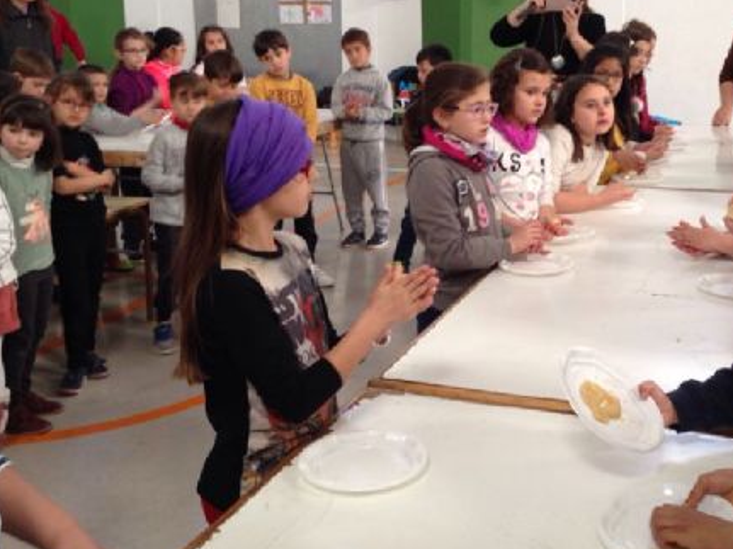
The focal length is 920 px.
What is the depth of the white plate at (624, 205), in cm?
338.6
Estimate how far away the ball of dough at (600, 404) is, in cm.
154.4
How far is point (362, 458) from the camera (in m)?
1.407
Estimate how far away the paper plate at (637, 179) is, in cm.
406.2
